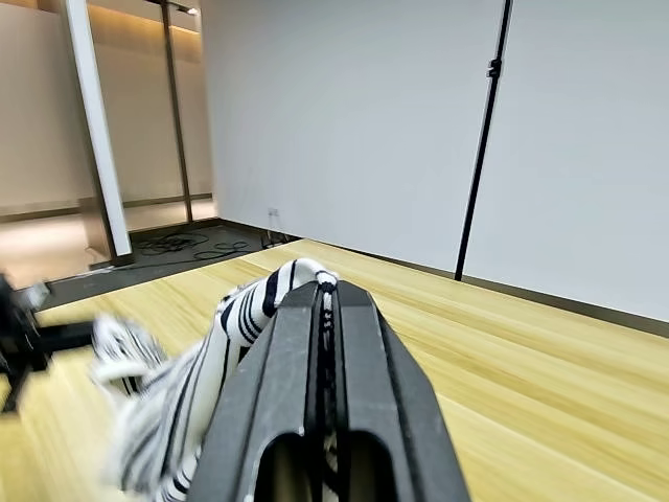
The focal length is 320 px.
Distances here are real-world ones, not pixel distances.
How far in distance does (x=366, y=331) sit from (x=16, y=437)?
519mm

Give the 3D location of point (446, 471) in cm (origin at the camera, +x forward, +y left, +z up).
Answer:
(4.9, -1.7, -3.1)

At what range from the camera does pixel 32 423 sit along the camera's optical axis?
387mm

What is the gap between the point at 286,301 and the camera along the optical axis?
0.269ft

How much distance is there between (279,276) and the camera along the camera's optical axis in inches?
4.61

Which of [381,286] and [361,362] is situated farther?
[381,286]

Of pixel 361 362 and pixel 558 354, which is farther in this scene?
pixel 558 354

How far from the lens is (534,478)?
1.129 feet

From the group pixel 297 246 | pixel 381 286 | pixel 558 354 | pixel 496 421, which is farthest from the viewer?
pixel 297 246

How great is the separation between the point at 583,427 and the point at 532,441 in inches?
3.35

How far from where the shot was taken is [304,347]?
67 mm

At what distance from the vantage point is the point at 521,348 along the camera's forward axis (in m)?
0.568

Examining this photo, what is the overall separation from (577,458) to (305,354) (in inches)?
18.30

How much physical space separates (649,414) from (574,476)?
0.192 metres

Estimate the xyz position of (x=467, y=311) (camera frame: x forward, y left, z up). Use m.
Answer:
(0.695, -0.292, -0.092)

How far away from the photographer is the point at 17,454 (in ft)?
1.131

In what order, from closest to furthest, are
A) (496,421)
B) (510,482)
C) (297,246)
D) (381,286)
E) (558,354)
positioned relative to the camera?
(510,482) → (496,421) → (558,354) → (381,286) → (297,246)

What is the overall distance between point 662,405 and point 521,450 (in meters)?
0.259

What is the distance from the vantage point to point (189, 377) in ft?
0.477

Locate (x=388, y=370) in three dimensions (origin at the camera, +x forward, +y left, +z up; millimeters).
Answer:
(63, -11, -20)

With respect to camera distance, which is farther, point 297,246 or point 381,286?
point 297,246

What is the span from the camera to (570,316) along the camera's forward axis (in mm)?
691

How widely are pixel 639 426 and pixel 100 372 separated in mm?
615
